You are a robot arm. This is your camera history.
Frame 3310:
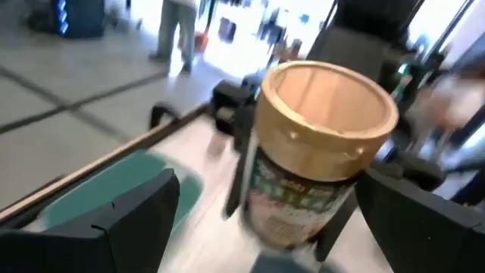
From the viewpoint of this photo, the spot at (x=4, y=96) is 180 cm away.
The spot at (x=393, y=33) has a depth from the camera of 19 cm.
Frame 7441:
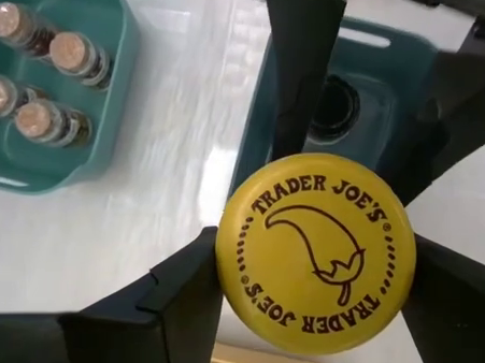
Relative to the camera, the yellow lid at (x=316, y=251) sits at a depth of 8 cm.
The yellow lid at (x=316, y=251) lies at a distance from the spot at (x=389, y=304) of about 2 cm.
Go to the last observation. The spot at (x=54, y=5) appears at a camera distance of 37 cm.
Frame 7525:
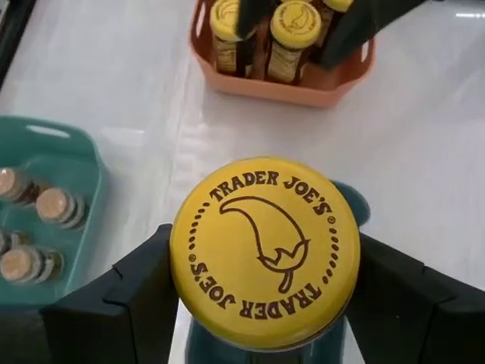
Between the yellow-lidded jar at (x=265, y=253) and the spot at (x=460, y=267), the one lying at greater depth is the spot at (x=460, y=267).
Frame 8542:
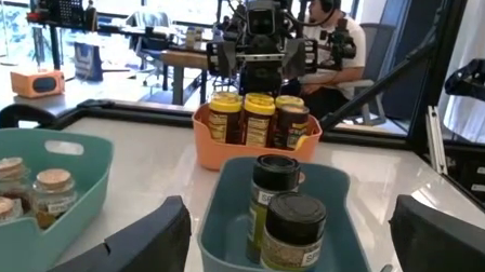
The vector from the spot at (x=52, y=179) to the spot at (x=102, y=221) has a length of 8 cm.
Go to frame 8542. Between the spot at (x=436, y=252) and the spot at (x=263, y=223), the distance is 27 cm.
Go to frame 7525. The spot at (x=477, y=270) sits 38 cm from the camera.
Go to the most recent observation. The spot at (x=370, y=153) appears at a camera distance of 72 cm.
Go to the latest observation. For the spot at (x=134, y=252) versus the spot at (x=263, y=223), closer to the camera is the spot at (x=134, y=252).
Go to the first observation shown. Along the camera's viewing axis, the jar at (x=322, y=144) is 9 cm out.
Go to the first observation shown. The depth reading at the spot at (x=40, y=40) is 270 cm.
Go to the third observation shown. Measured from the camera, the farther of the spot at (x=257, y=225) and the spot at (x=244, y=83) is the spot at (x=244, y=83).
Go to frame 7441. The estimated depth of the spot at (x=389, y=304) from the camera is 8 cm.
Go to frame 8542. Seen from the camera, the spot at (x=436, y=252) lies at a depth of 8 cm.
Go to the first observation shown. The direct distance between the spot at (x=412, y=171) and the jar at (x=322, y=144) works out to 12 cm.
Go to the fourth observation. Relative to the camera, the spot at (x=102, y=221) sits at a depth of 42 cm.
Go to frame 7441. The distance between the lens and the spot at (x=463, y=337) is 6 cm.
